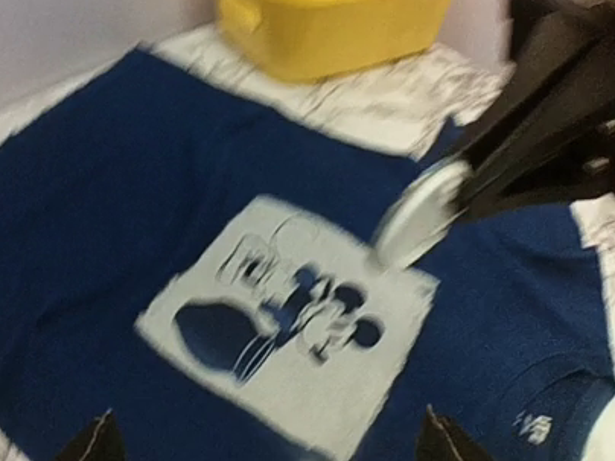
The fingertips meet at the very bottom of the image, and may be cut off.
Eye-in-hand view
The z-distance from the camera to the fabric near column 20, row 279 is 377mm.
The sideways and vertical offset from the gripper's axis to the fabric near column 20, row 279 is 199mm left and 143mm down.
